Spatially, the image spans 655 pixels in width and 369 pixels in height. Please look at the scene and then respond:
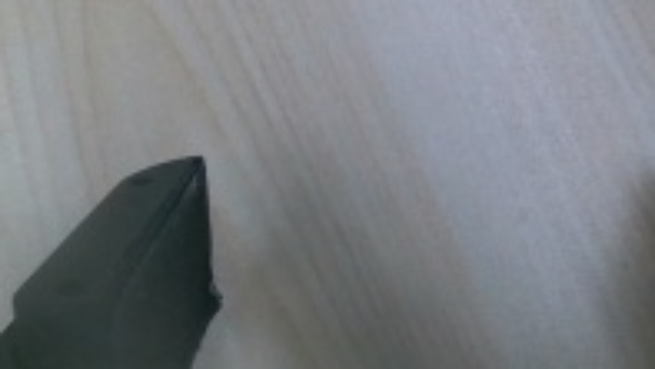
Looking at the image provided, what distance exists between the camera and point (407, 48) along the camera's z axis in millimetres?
115

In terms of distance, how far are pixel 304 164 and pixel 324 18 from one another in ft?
0.081

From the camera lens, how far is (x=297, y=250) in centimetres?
11.3

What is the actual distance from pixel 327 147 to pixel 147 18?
0.128ft

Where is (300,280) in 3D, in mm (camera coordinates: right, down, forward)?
(-4, 15, 112)

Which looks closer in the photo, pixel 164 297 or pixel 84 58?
pixel 164 297

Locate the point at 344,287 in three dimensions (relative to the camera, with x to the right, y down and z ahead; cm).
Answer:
(0.3, 1.6, 11.1)

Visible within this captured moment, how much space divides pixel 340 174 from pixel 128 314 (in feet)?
0.164

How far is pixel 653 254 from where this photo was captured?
10.4cm

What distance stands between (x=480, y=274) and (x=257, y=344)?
0.116ft

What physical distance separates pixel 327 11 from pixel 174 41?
0.086ft

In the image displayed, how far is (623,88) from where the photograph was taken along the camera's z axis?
10.8 centimetres

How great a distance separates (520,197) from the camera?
10.8 centimetres

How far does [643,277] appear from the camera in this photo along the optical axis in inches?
4.07

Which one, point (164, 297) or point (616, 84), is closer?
point (164, 297)

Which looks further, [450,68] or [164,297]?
[450,68]

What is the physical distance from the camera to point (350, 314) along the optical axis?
11.0 cm

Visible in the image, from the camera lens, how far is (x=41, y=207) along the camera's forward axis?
0.122 m

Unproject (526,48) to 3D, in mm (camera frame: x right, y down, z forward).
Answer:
(32, -22, 112)

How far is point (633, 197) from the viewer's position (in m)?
0.106

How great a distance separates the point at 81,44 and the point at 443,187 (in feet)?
0.217
